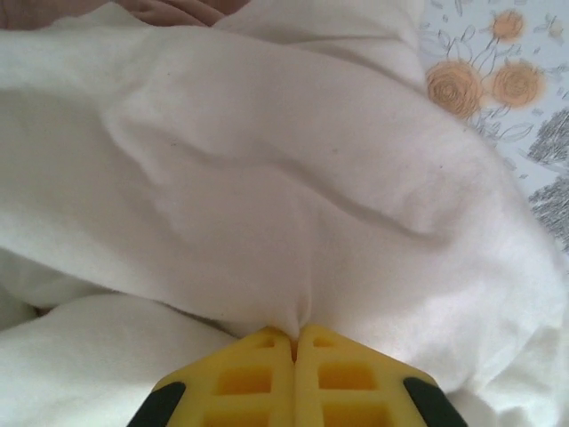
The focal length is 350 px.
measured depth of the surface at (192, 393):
0.06 metres
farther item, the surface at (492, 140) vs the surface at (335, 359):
the surface at (492, 140)
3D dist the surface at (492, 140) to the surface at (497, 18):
0.08 metres
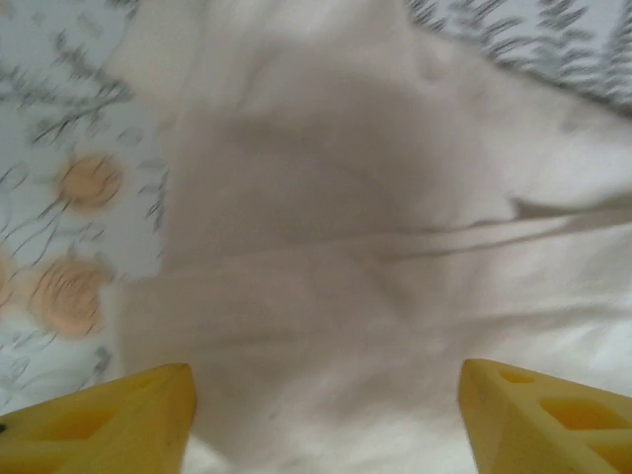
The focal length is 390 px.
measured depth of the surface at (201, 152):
0.13 metres
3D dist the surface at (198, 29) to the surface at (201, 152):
0.04 metres
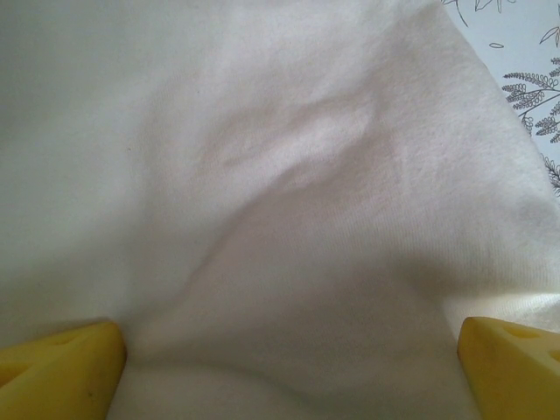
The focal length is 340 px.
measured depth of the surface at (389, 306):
0.12 metres
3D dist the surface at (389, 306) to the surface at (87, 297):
0.10 metres
